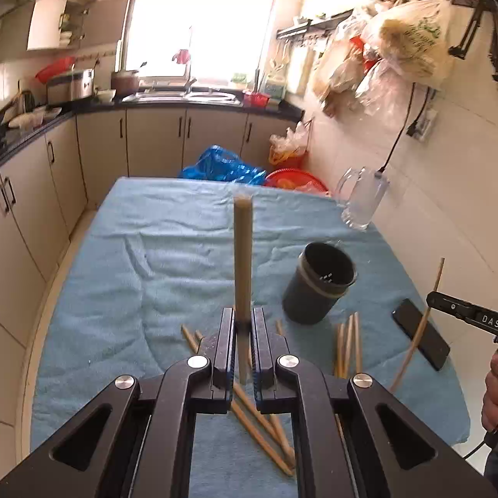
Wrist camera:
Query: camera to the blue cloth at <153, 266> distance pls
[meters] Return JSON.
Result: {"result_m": 0.365}
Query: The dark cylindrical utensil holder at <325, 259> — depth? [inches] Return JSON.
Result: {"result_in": 13.1}
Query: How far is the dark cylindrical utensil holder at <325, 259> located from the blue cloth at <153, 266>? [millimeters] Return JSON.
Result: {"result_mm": 267}
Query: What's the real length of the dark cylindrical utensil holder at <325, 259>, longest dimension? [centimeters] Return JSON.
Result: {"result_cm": 12.4}
